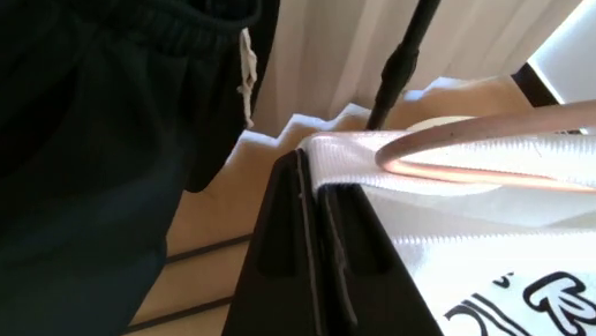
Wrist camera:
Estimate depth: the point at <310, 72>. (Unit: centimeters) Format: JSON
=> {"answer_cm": 108.4}
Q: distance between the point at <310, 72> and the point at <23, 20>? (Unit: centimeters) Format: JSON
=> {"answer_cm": 95.6}
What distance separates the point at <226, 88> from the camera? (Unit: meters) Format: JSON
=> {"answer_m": 0.382}
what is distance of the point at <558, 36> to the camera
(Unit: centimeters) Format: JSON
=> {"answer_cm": 130.0}
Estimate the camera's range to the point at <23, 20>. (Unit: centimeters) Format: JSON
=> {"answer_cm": 16.4}
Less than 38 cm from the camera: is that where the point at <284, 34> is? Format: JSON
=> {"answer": false}
